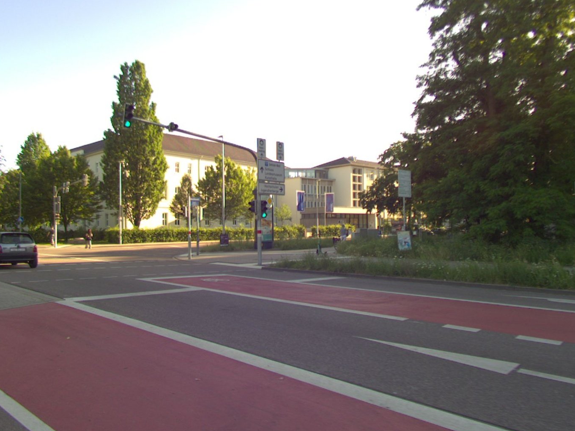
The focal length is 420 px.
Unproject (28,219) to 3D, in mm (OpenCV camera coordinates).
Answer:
(-32962, 557, 51703)

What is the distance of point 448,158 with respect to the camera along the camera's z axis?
77.3 feet

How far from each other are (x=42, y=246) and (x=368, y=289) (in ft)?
38.9

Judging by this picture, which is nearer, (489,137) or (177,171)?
(489,137)

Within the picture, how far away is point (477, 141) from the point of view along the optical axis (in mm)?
19593

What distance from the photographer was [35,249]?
48.8 ft

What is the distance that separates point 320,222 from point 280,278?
190 ft

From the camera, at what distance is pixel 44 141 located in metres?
54.5

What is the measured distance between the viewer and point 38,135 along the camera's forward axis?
53.8m

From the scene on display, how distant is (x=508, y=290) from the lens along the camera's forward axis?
11.7 meters

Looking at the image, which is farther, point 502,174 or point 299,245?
point 299,245

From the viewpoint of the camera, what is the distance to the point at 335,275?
15.5 m

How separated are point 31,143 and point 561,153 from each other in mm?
57738

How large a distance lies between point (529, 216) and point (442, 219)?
5.32 metres

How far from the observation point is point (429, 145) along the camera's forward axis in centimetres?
2598

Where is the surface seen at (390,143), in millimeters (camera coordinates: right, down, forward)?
(10747, -7269, 45019)

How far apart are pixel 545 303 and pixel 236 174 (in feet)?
168

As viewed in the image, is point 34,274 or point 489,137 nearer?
point 34,274

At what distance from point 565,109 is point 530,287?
900cm

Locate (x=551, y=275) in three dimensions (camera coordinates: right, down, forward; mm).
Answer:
(6913, 1543, 11559)

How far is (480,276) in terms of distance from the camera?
12.7 metres

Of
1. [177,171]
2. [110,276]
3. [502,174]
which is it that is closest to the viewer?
[110,276]

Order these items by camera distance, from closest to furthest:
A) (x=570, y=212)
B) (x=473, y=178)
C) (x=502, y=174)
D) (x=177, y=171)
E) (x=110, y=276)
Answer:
(x=110, y=276) < (x=570, y=212) < (x=502, y=174) < (x=473, y=178) < (x=177, y=171)
